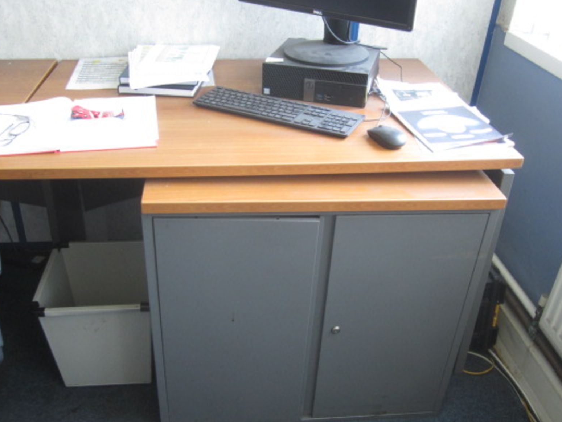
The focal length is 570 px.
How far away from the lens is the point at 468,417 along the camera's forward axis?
161cm

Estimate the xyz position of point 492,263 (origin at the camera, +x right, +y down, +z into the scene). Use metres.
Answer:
(0.69, 0.17, 1.88)

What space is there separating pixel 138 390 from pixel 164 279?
0.55 metres

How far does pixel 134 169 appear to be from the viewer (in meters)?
1.18

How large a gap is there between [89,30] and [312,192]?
995mm

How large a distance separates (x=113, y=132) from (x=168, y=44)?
59 cm

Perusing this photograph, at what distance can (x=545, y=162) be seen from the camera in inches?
63.4

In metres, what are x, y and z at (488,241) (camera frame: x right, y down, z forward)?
(0.47, 0.07, 1.30)

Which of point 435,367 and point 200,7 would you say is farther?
point 200,7

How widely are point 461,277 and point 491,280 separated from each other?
1.36 feet

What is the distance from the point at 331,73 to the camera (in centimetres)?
147

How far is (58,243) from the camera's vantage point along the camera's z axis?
1.70 metres

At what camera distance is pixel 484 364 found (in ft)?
5.82

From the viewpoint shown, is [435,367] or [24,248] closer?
[435,367]

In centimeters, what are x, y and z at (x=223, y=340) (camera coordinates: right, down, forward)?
(-14, 31, 138)

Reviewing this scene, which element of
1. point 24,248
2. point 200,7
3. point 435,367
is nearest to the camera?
point 435,367

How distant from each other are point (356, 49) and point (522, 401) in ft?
3.65

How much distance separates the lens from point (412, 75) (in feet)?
5.71

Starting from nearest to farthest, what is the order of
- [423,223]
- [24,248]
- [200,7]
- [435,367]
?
[423,223], [435,367], [200,7], [24,248]

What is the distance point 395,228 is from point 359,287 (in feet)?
0.57

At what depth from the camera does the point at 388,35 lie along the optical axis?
1.86m

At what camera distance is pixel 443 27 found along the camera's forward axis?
6.07 ft

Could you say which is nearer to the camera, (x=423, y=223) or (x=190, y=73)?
(x=423, y=223)
